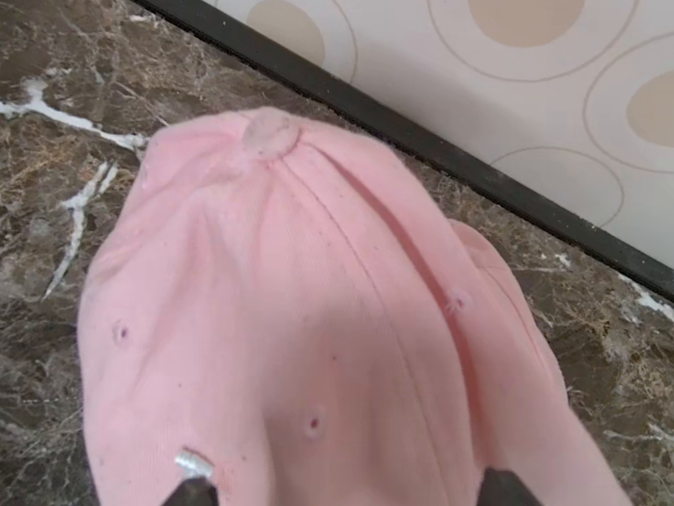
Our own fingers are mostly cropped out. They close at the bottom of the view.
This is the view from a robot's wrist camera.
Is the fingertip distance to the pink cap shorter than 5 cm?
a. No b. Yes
b
